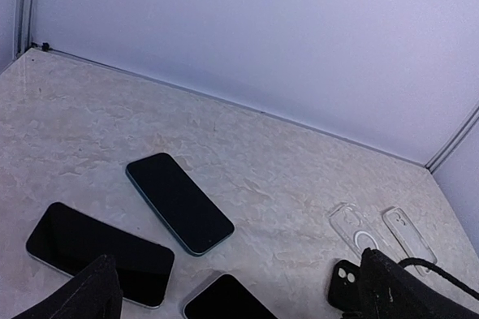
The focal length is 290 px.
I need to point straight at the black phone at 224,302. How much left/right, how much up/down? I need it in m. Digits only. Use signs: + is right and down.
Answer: -0.012, 0.181
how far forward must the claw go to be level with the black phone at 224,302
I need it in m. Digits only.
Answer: 0.090
